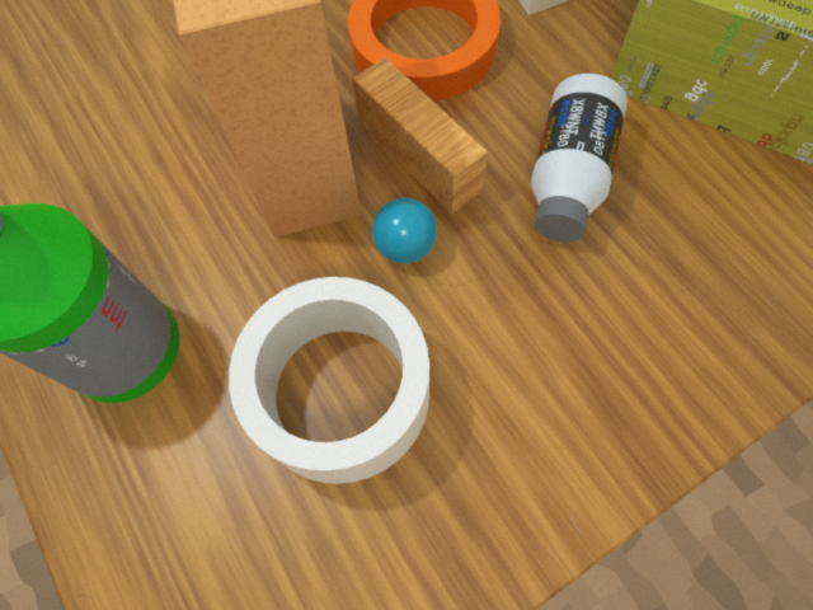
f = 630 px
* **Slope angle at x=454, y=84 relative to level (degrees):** 90 deg
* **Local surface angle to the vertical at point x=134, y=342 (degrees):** 0 deg
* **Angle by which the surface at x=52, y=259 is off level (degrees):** 55 deg
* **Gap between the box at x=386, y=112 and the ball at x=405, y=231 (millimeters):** 18 mm
